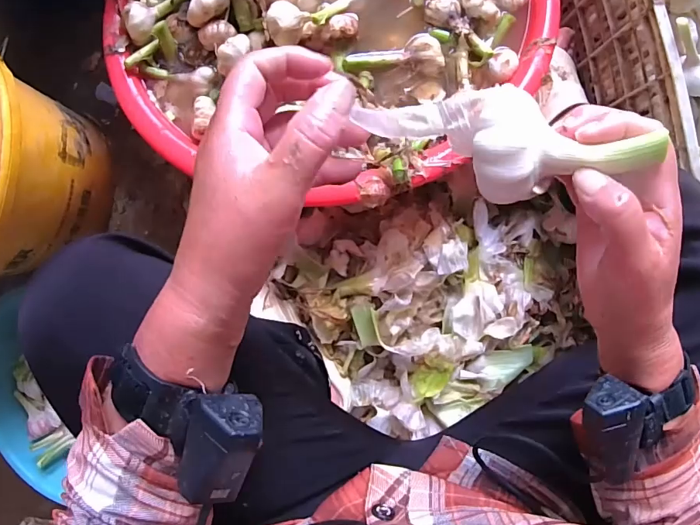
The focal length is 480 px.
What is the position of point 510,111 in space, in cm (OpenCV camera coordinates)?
(7.9, -7.6, 22.1)

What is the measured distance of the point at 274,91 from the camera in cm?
26.3

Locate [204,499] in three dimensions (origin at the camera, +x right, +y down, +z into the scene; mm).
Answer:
(-82, 129, 229)

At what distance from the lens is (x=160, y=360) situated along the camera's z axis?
0.225 metres

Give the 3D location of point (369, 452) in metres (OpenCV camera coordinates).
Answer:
(0.013, 0.165, 0.393)

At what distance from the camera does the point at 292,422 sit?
36.0cm

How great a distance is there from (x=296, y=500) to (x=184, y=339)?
215 mm

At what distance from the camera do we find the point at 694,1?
1.242 ft

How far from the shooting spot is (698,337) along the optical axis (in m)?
0.284

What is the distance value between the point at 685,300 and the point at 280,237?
1.020ft

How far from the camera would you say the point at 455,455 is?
40.0 cm

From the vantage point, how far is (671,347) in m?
0.232

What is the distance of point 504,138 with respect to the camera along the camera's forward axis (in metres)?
0.216

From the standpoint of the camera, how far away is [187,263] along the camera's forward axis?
0.221 m

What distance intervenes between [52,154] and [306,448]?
45.8cm
